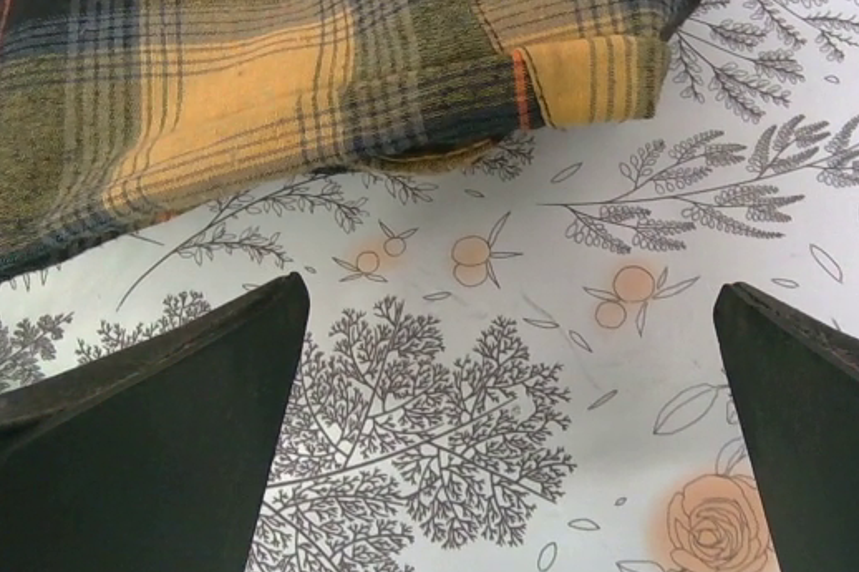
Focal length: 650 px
Relative to the end effector, the plaid cloth at <232, 4> falls on the left.
Only counting the approach direction, the plaid cloth at <232, 4> is forward of the fingertip plane by 2.6 inches.
